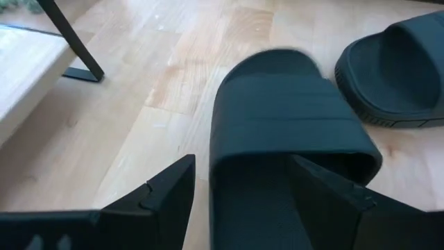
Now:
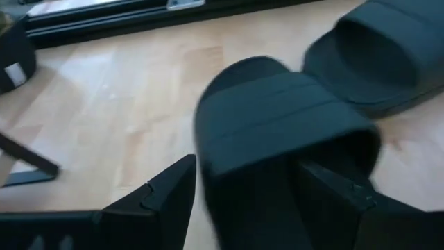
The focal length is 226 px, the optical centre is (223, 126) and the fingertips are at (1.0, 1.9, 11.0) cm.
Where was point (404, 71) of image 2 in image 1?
[428, 92]
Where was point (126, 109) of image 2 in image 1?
[170, 43]
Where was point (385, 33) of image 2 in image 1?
[428, 52]
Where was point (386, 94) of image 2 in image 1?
[403, 108]
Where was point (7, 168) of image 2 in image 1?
[69, 61]
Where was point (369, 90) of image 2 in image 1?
[389, 100]
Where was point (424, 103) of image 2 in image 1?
[433, 128]
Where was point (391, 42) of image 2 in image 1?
[430, 62]
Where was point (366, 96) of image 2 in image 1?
[384, 104]
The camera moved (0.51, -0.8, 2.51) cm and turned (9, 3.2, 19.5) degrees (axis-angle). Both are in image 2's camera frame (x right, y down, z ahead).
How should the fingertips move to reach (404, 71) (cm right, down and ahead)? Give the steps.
Match in image 1: (428, 92)
Lens distortion: small
With the camera's turn undone = (428, 92) rotated by (-9, -3.2, -19.5) degrees = (385, 69)
Parallax in x = 385 - 404 = -19 px
Pixels from centre = 385 - 223 = 162 px
Depth = (focal length * move right - pixels from centre * move ahead) / parallax = (226 * 0.51 - 162 * 2.51) / (-19) = (115.26 - 406.62) / (-19) = -291.36 / (-19) = 15.3 cm
Right of the camera ≈ 12.4 cm
Down from the camera ≈ -3.9 cm
From the fingertips = (right, down, depth) - fingertips = (12.4, -3.9, 15.3) - (1.0, 1.9, 11.0) = (11.4, -5.8, 4.3) cm
Would the fingertips close on that exact spot? no
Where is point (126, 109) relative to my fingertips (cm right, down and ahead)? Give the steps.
Match in image 1: (170, 43)
Lens distortion: small
With the camera's turn undone = (170, 43) rotated by (-9, -3.2, -19.5) degrees = (140, 103)
Parallax in x = 140 - 126 = 14 px
Pixels from centre = 140 - 223 = -83 px
Depth = (focal length * move right - pixels from centre * move ahead) / parallax = (226 * 0.51 - (-83) * 2.51) / 14 = (115.26 - (-208.33)) / 14 = 323.59 / 14 = 23.1 cm
Right of the camera = (x - centre x) * depth / focal length = (126 - 223) * 23.1 / 226 = -9.9 cm
Down from the camera = (y - centre y) * depth / focal length = (109 - 126) * 23.1 / 226 = -1.7 cm
From the fingertips = (right, down, depth) - fingertips = (-9.9, -1.7, 23.1) - (1.0, 1.9, 11.0) = (-10.9, -3.6, 12.1) cm
Would the fingertips close on that exact spot? no
